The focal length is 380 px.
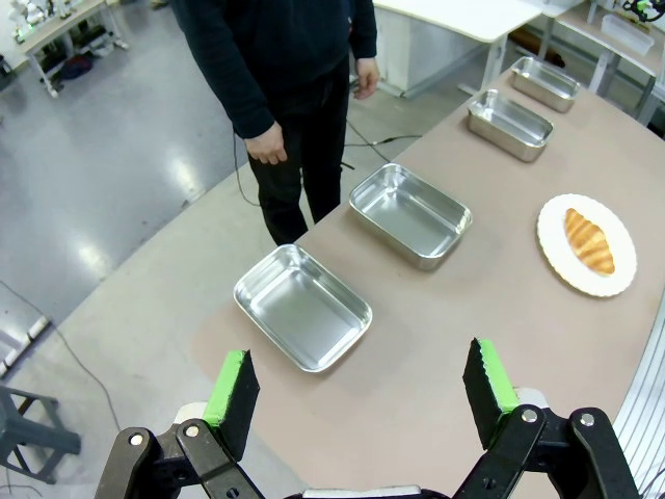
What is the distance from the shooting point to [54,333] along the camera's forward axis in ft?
4.907

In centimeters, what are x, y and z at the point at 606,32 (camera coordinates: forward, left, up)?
(116.7, -125.0, 101.5)

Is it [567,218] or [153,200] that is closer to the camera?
[567,218]

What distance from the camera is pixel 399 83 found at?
2.122 meters

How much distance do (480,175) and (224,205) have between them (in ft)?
4.679

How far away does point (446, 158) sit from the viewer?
0.722 meters

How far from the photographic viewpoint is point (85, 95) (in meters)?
2.691

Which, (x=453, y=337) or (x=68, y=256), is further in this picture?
(x=68, y=256)

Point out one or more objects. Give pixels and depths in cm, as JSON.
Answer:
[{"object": "bread", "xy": [589, 239], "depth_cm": 55.8}]

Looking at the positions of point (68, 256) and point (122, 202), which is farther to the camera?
point (122, 202)

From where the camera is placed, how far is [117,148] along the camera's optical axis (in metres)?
2.193

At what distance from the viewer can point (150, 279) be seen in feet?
5.381

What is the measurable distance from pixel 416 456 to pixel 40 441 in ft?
4.841

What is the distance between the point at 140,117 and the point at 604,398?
288.6 cm

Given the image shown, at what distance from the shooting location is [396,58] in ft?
6.485

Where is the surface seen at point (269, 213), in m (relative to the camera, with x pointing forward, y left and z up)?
(1.291, 0.218, 0.143)

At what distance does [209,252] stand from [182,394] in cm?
66.8

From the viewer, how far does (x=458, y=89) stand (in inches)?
86.34
